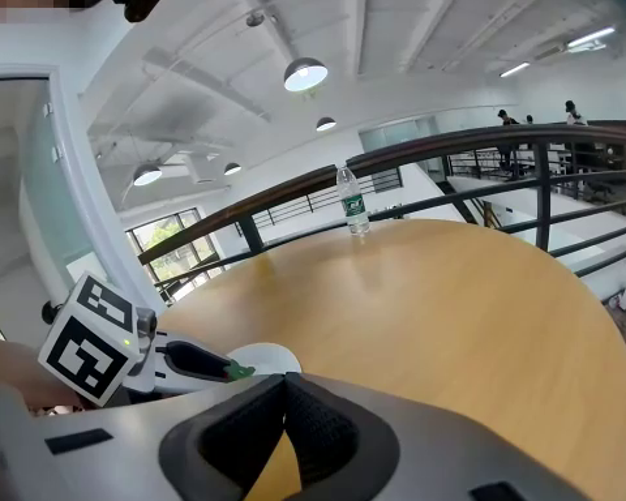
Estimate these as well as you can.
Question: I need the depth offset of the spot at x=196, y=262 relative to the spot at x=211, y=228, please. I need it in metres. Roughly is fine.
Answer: 4.6 metres behind.

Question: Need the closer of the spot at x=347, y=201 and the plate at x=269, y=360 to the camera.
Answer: The plate at x=269, y=360, it seems.

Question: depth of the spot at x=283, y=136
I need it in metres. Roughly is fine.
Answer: It's roughly 5.5 metres from the lens.

